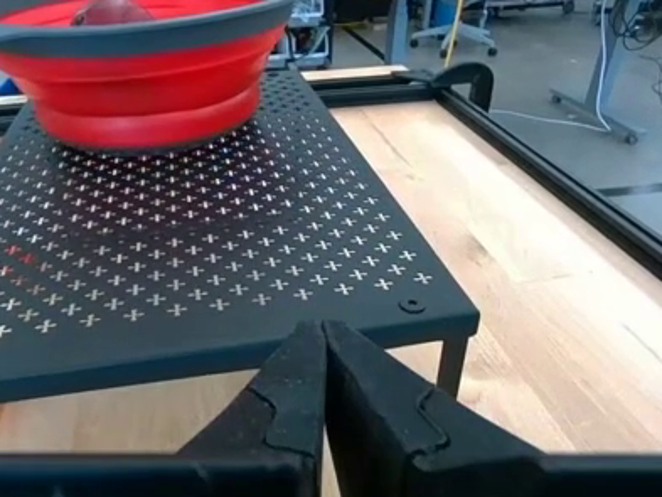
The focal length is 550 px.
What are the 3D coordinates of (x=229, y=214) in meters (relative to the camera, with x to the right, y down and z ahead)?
(-0.048, -0.016, 0.252)

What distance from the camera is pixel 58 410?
0.32m

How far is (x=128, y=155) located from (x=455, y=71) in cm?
60.9

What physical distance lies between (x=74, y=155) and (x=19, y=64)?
0.07m

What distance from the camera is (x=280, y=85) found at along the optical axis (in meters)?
0.42

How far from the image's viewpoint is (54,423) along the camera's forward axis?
1.021ft

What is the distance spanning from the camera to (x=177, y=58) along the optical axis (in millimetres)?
247

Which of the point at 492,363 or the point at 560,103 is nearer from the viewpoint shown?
the point at 492,363

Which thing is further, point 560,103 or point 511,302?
point 560,103

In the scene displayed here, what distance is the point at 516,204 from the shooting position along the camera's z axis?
55.3 centimetres

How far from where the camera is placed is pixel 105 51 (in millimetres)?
233

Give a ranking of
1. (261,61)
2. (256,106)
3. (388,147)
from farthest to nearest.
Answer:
(388,147), (256,106), (261,61)

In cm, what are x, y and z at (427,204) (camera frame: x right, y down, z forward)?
(9.2, -4.3, 55.0)

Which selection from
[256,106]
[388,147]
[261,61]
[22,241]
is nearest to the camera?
[22,241]

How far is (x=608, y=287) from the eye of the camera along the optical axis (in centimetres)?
44.7

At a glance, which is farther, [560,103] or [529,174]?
[560,103]

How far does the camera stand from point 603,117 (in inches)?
118.29

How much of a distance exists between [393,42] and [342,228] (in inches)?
104.43

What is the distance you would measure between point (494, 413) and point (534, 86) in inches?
143.80

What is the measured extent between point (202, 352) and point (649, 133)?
3.29 metres

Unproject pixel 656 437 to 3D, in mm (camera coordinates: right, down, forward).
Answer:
(182, 107, 329)

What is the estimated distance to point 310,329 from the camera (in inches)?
3.91
